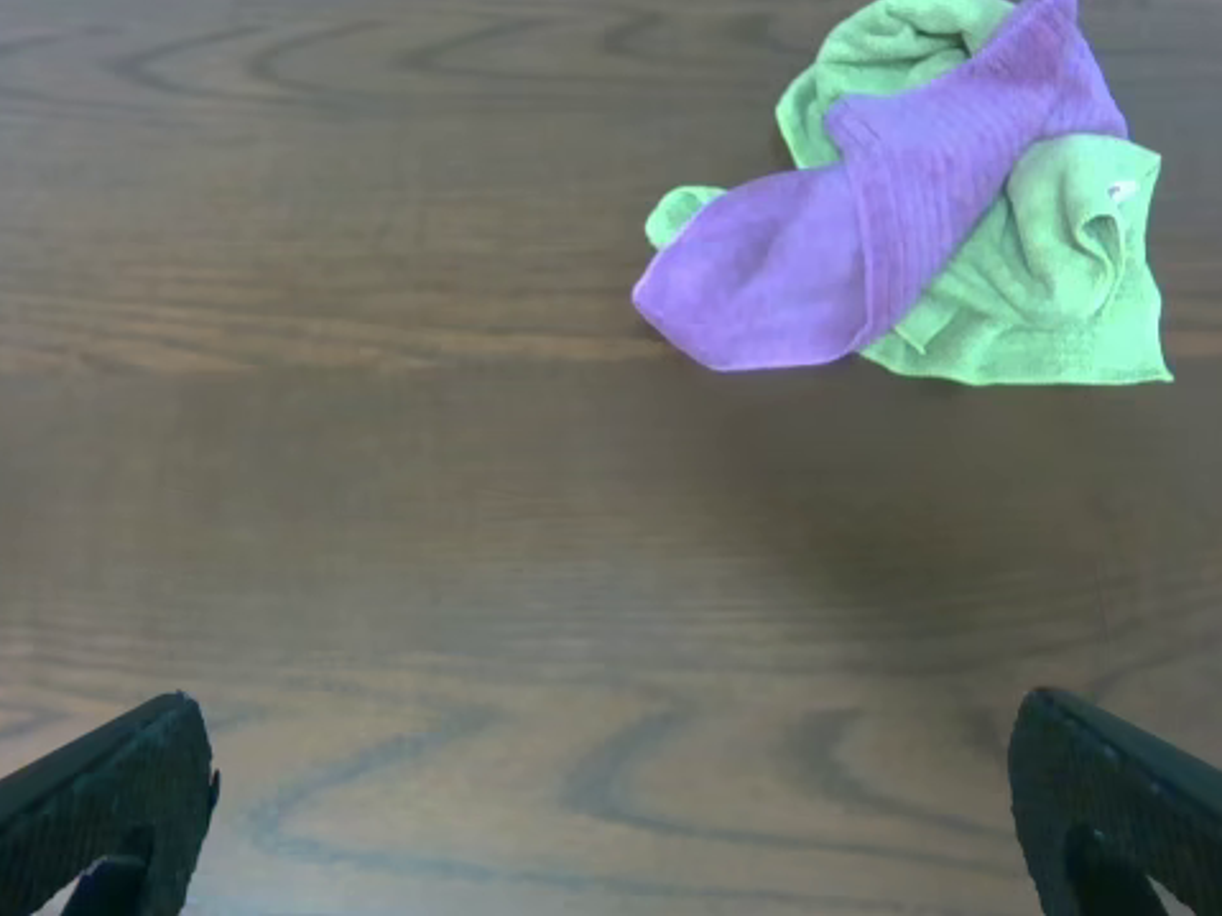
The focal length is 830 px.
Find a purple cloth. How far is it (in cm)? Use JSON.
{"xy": [799, 264], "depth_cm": 41.1}
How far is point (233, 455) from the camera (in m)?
0.421
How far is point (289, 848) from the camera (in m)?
0.340
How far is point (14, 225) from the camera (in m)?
0.492
